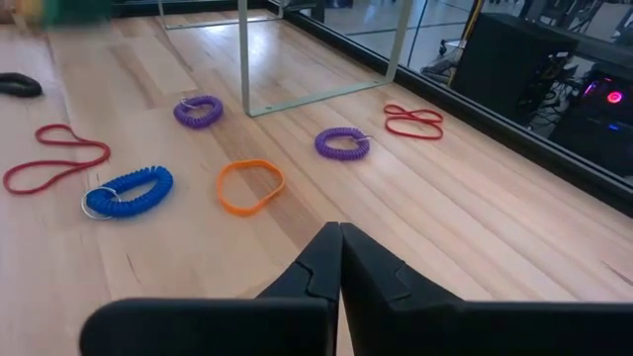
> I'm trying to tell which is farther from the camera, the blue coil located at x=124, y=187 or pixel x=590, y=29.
Pixel x=590, y=29.
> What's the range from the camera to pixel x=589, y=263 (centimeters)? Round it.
24 centimeters.
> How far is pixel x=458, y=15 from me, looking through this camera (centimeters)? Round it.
405 centimeters.
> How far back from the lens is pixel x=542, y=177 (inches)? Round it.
13 inches.
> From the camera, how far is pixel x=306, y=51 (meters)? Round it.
0.51 meters.
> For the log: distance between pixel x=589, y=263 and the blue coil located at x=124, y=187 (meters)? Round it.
0.36 meters.
